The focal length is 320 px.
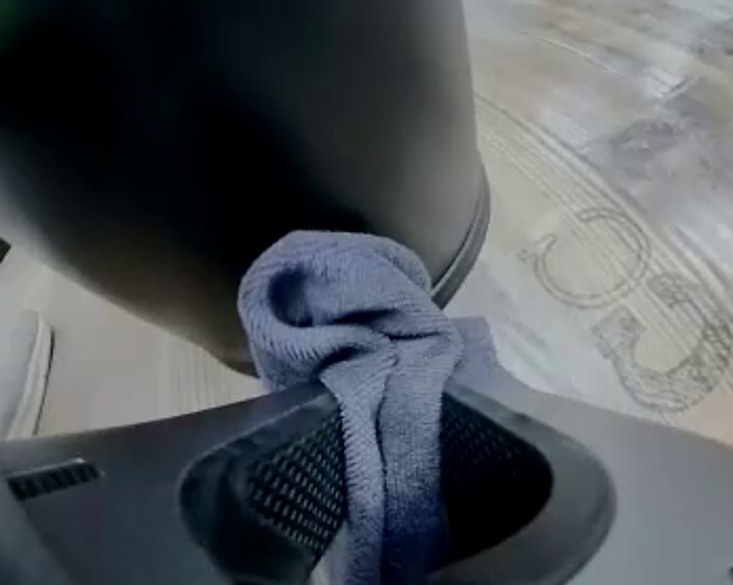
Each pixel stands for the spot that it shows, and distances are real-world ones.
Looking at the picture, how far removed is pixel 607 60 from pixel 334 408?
1.078 feet

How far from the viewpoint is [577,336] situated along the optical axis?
127mm

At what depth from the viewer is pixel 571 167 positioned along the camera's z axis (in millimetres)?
158

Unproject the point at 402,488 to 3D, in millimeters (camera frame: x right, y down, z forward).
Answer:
(10, 65, 101)

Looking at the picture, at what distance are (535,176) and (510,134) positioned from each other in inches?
1.69

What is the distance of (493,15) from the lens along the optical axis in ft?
0.88

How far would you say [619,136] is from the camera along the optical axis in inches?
6.04

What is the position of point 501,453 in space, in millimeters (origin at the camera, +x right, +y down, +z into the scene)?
(33, 42, 76)

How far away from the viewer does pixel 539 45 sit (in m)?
0.22

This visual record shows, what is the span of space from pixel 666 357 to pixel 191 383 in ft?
0.82

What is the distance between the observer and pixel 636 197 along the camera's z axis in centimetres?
13.6

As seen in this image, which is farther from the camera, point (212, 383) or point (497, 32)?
point (497, 32)

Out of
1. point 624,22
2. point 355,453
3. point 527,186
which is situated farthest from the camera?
point 624,22

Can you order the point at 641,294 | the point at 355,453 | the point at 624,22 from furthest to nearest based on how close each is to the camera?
the point at 624,22 > the point at 641,294 > the point at 355,453

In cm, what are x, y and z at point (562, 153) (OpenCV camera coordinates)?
(12.3, -8.3, 16.4)

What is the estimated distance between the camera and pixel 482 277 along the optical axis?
15.3 centimetres

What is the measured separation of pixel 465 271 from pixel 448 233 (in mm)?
27

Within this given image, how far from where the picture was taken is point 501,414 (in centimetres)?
8.0

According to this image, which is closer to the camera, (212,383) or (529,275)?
(529,275)

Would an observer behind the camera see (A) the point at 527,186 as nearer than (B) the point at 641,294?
No

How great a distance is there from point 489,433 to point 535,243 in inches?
4.24

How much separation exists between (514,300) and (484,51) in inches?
10.07

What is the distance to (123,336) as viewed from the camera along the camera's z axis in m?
0.23
